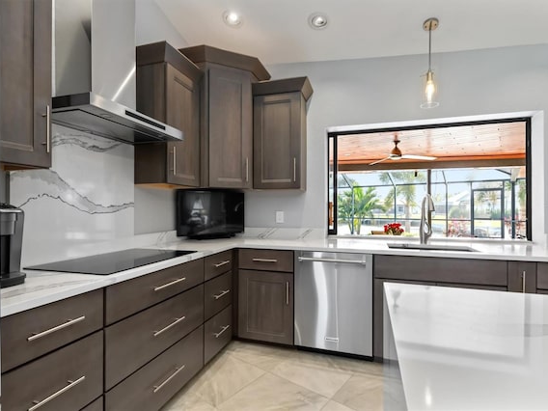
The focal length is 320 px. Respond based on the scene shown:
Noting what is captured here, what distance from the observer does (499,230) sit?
306cm

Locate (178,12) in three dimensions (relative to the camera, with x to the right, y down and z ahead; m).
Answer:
(-0.81, -1.66, 2.77)

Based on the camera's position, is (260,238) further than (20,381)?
Yes

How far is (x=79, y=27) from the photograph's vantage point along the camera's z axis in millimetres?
1767

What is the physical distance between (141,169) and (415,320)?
2133 mm

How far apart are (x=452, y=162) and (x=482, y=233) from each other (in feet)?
3.21

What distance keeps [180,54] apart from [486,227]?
312 centimetres

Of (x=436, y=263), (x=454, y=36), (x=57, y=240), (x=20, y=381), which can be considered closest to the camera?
(x=20, y=381)

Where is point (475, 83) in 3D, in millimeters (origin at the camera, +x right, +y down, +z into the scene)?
(1721, -1044, 2773)

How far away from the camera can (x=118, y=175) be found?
7.38ft

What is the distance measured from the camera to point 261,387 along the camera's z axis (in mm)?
2107

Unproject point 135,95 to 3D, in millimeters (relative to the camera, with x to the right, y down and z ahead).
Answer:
(-919, -733, 2144)

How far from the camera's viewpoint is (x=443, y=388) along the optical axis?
19.6 inches

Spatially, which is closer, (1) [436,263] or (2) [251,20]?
(1) [436,263]

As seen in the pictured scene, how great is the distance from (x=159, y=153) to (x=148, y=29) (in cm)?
106

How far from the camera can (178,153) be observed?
240cm

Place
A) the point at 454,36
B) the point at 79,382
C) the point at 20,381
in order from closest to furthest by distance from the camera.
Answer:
the point at 20,381
the point at 79,382
the point at 454,36

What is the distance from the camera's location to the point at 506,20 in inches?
98.9

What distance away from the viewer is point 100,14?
1803 millimetres

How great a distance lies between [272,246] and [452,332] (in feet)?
6.31

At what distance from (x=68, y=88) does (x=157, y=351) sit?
4.82 feet

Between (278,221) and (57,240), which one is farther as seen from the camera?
(278,221)

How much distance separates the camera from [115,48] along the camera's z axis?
75.1 inches
